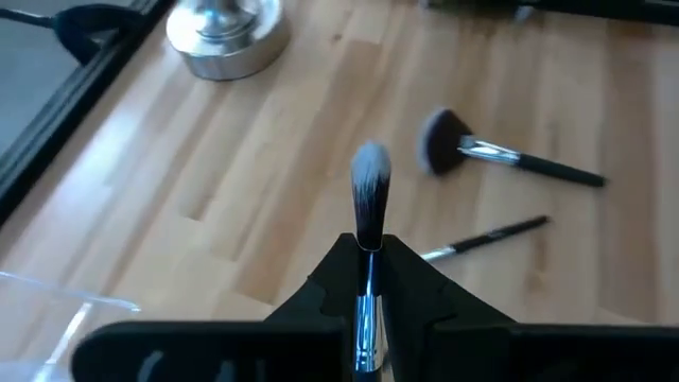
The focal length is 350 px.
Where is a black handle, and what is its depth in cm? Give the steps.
Location: (532, 163)
Edge pixels: (519, 160), (604, 184)
Size in the image = √((604 - 519)² + (184 - 160)²) = 88 px
True size ≈ 6.6 cm
Distance = focal length · true size / size in the image = 350 · 6.6 / 88 = 26.2 cm
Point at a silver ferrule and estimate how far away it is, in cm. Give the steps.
Location: (482, 150)
Edge pixels: (459, 142), (516, 162)
Size in the image = √((516 - 459)² + (162 - 142)²) = 60 px
True size ≈ 4.8 cm
Distance = focal length · true size / size in the image = 350 · 4.8 / 60 = 28.0 cm
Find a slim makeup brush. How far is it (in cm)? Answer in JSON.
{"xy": [368, 229], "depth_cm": 9.9}
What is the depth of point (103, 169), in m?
0.33
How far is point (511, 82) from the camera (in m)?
0.32
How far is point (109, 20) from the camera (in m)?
0.38
